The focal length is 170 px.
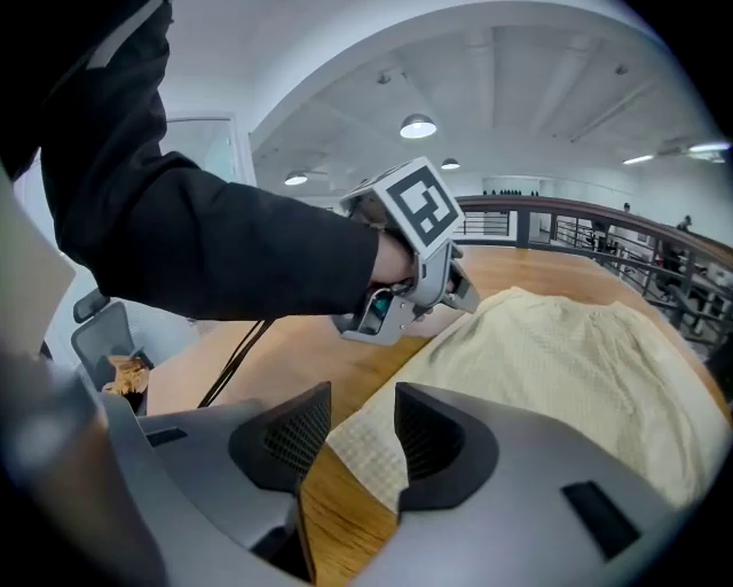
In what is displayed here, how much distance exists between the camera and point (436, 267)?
5.35 inches

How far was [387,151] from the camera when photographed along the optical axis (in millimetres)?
4214

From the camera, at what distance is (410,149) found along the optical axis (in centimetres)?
414.5

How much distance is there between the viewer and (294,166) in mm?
3900

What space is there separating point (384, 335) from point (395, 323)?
16 mm

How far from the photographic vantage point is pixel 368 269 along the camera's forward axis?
135mm

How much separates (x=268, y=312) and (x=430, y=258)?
132 millimetres

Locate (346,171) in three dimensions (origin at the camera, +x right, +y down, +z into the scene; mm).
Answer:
(-515, -3927, 4669)

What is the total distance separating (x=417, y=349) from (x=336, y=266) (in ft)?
0.523

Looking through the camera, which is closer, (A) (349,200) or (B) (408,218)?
(B) (408,218)

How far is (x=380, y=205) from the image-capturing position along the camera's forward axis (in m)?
0.122

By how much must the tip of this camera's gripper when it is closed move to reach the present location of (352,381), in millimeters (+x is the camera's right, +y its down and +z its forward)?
(-6, 46, 84)

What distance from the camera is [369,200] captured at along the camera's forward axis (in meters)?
0.129

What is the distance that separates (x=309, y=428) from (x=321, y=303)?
0.087 meters

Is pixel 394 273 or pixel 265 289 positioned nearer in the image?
pixel 265 289

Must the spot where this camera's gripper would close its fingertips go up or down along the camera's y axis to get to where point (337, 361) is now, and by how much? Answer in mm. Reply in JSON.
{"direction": "down", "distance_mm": 35}

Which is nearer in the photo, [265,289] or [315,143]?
[265,289]

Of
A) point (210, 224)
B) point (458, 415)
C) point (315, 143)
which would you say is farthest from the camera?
point (315, 143)

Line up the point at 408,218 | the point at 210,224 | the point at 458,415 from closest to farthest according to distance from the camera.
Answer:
the point at 458,415
the point at 210,224
the point at 408,218

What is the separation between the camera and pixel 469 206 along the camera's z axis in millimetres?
732

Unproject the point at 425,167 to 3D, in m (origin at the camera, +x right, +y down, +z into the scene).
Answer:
(0.054, -0.111, 0.123)

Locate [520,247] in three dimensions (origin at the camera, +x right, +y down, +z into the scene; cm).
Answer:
(78.4, -25.0, 66.4)

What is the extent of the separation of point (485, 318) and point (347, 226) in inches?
9.01

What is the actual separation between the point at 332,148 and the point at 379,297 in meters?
5.523

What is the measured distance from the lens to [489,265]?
439 millimetres

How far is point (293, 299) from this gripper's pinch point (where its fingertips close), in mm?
70

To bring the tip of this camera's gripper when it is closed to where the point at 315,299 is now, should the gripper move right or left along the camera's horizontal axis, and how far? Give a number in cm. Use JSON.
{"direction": "left", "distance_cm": 2.9}
